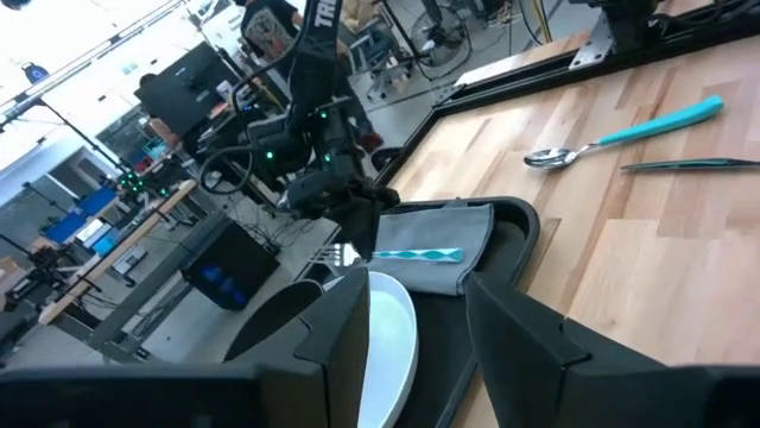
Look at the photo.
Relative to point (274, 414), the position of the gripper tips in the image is higher.
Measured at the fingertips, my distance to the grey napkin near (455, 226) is 36 cm.
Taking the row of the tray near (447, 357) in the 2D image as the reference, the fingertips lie above it.
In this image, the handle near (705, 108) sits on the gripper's right.
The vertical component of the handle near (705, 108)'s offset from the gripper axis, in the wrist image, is 3 cm up.
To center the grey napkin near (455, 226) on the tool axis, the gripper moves 7 cm right and 11 cm down.
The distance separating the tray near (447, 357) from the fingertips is 28 cm.
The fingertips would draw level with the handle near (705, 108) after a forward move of 29 cm.
